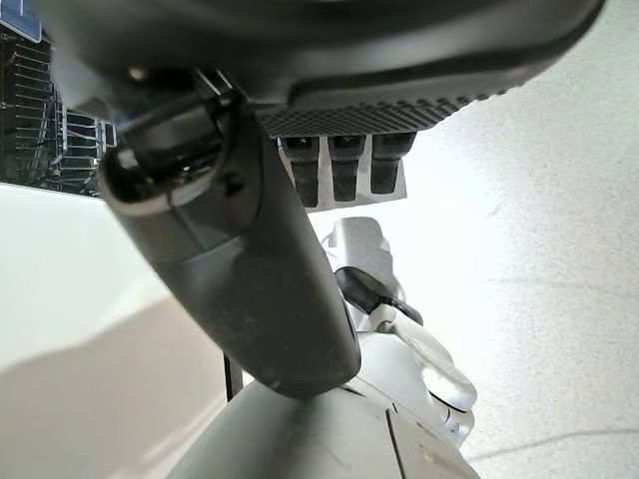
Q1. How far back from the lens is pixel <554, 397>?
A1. 585mm

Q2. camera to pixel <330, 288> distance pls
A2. 80mm

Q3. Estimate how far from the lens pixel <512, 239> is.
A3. 603mm

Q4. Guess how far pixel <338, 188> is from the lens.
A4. 181mm

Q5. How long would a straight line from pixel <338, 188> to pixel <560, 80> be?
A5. 681mm

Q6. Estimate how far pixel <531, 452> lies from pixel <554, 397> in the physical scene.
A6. 119mm

